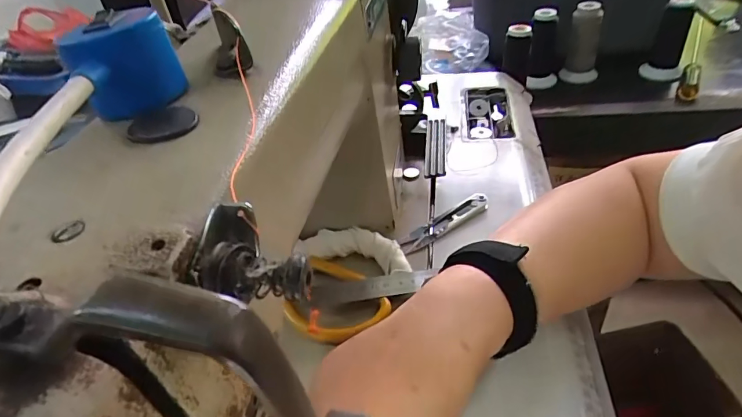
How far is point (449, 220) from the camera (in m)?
0.424
